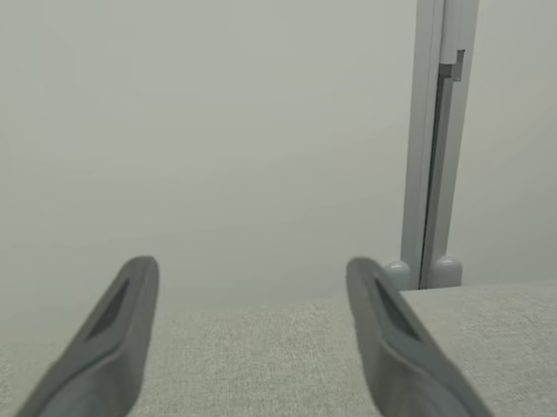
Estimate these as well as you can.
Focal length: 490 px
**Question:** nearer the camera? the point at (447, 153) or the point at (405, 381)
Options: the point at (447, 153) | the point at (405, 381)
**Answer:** the point at (405, 381)

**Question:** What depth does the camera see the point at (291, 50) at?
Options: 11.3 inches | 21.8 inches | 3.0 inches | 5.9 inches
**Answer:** 21.8 inches

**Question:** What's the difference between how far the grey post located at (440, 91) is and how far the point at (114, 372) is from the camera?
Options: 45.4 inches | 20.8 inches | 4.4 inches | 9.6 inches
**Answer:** 20.8 inches

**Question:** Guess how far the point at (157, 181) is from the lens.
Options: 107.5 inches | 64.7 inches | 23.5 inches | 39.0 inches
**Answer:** 23.5 inches

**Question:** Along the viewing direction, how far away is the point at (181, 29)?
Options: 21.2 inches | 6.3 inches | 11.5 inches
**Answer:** 21.2 inches

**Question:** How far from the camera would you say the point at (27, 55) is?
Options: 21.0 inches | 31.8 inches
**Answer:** 21.0 inches

